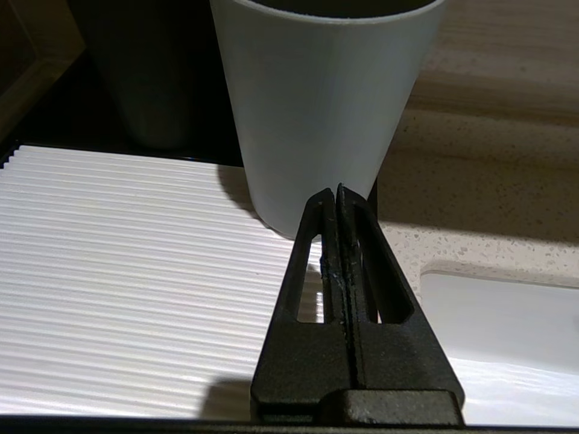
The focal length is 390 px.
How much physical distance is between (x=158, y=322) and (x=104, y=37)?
0.418 feet

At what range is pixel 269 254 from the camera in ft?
0.610

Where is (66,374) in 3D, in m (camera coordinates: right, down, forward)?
(-0.084, 0.059, 0.149)

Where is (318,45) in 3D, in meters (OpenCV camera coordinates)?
(0.008, -0.047, 0.109)

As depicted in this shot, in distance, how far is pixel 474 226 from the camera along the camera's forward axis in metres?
0.282

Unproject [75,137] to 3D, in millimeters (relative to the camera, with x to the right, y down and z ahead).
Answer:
(-126, -47, 234)

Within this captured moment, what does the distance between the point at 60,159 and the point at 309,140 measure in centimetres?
16.0

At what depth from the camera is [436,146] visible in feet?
1.035

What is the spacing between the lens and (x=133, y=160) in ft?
0.730

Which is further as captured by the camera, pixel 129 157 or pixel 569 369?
pixel 569 369

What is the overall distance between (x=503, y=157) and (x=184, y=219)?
0.261m

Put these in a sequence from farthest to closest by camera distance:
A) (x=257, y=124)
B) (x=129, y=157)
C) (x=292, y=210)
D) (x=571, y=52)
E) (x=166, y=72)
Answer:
(x=571, y=52) → (x=129, y=157) → (x=166, y=72) → (x=292, y=210) → (x=257, y=124)

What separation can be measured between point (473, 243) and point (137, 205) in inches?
8.72

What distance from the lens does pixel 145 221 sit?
19.6cm

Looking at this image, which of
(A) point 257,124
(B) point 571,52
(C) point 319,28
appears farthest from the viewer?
(B) point 571,52

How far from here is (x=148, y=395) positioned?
5.69 inches

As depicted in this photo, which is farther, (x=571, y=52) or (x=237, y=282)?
(x=571, y=52)

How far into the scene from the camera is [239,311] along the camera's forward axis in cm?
16.7

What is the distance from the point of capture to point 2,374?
0.149 meters

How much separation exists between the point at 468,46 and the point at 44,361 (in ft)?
0.980

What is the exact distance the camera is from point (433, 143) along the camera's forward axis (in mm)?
314

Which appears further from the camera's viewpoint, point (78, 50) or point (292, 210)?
point (78, 50)

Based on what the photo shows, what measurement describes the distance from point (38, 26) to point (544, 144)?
1.333 feet
